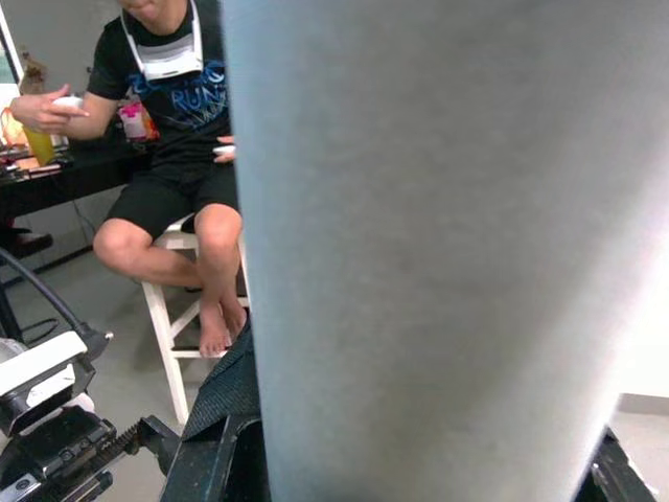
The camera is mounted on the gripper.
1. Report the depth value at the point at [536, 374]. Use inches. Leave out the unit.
2.4
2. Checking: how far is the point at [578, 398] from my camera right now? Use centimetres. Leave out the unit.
6.4
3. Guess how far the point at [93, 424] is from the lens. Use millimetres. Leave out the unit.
256
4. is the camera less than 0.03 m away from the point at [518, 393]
No
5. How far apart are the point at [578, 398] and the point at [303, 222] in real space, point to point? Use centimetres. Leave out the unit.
5.0
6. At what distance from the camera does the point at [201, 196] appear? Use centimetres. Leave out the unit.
112.1
